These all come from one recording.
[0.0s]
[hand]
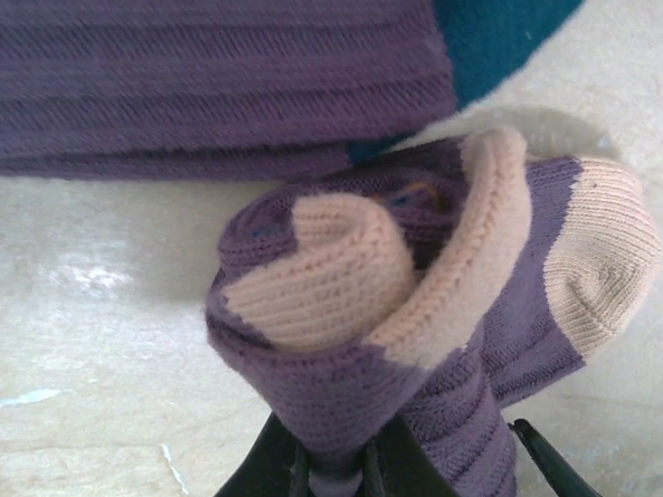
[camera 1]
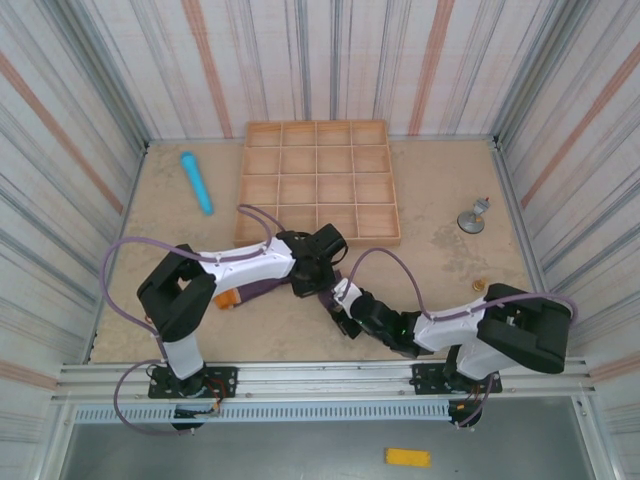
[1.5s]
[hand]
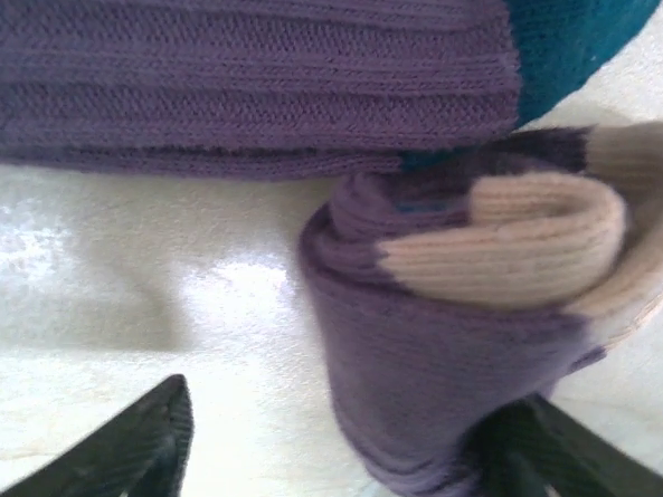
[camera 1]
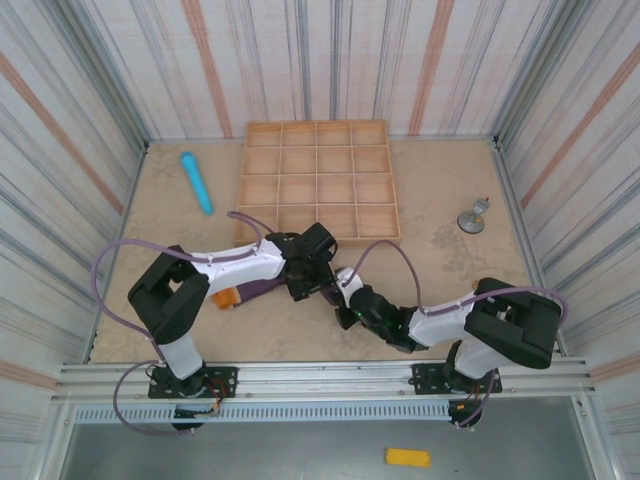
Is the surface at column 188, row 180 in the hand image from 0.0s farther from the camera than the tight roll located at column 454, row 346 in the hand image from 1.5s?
Yep.
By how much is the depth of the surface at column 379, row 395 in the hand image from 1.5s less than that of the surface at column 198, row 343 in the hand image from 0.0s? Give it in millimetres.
38 mm.
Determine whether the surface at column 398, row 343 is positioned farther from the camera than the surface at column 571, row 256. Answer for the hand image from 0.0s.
Nope.
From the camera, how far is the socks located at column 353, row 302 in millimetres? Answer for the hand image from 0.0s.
~70 mm.
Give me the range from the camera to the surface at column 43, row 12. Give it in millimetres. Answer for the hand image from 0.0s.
~69 mm.
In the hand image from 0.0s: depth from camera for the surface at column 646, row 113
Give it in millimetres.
~119 mm.
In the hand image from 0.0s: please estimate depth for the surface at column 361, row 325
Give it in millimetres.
~71 mm.
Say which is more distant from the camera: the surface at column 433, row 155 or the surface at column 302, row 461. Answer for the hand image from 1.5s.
The surface at column 302, row 461.
